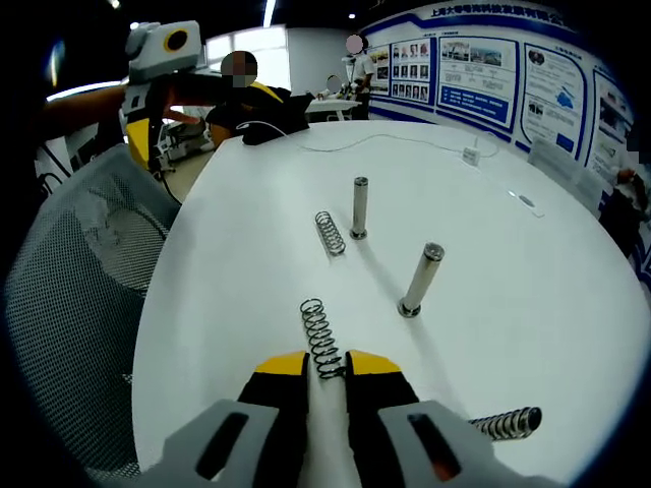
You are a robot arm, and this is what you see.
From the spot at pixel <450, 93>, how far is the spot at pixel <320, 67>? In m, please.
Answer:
2.790m
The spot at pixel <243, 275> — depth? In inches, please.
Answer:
6.8in
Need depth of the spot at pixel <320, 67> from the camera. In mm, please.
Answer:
3129mm
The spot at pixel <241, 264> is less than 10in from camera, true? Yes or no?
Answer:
yes
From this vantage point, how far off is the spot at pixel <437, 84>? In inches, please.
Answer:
72.2in
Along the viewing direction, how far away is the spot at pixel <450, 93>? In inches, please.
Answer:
68.3in
